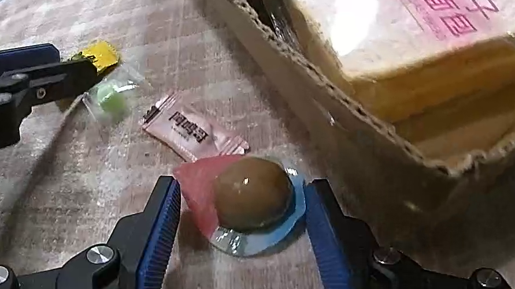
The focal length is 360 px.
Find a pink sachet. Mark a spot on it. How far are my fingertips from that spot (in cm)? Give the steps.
Where the fingertips would meet: at (241, 194), depth ≈ 12.9 cm
Pink sachet: at (173, 122), depth ≈ 15.3 cm
Forward = object depth - fingertip depth = 15.3 - 12.9 = 2.4 cm
Right of the fingertips ≈ -2.9 cm
Down from the fingertips ≈ -2.6 cm
Straight-line distance = sqrt(forward^2 + right^2 + down^2) = sqrt(2.4^2 + (-2.9)^2 + (-2.6)^2) = 4.6 cm
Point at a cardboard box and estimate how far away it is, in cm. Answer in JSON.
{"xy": [424, 171], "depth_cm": 6.1}
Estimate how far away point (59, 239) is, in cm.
13.1
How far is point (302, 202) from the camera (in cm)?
12.1
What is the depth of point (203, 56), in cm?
18.0
